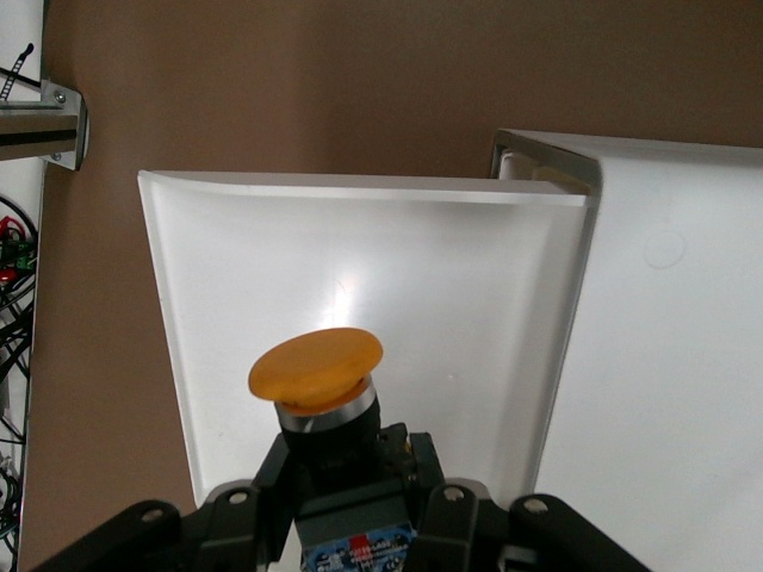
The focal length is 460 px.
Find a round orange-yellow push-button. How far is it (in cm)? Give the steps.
Pixel: (316, 368)
Edge pixels: (251, 390), (380, 347)
Size in pixels = sqrt((380 - 251)**2 + (390 - 347)**2) = 136 px
Real size ~ 3.9 cm
Distance from the camera = focal length * real size / size in pixels = 460 * 3.9 / 136 = 13.2 cm
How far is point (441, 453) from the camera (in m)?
0.325
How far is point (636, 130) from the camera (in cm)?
42.5
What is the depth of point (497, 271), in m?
0.266
